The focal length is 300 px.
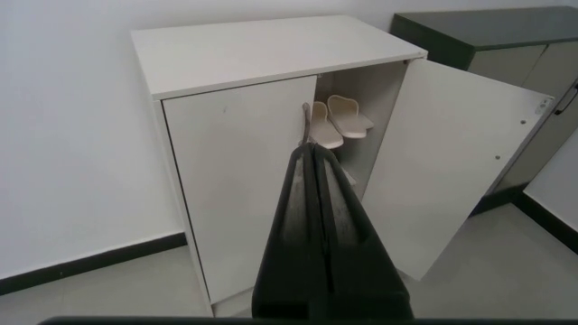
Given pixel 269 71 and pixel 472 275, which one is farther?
pixel 472 275

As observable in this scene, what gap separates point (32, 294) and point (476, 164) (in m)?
1.031

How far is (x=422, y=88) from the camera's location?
19.50 inches

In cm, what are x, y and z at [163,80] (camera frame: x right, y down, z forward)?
(-13.6, -9.3, 32.3)

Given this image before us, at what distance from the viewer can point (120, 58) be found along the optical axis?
506 mm

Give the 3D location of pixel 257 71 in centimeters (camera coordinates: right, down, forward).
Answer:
(-3.6, -11.4, 35.9)

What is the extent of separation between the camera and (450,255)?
36.16 inches

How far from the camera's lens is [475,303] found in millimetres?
828

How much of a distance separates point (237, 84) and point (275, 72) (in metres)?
0.051

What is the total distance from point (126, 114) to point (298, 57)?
1.204 feet

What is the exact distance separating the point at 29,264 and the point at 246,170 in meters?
0.666

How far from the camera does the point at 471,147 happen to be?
487 millimetres

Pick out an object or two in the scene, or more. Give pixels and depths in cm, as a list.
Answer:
- white slippers (339, 122): 59.0 cm

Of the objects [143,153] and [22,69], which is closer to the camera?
[22,69]

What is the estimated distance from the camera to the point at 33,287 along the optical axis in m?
0.739

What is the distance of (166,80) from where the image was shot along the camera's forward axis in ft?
1.061

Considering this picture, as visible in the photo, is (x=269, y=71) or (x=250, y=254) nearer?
(x=269, y=71)

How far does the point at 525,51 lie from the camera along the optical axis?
1.872ft
